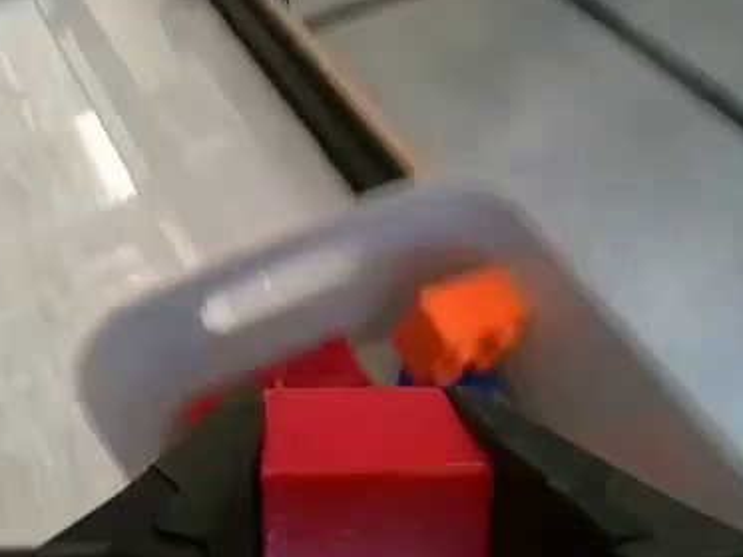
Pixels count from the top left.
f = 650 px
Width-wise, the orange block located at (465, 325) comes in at 4.3 cm.
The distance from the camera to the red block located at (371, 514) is 7.9 cm.
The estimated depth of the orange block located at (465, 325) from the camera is 20.0 cm.
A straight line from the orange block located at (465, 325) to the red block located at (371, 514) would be 13.0 cm long.
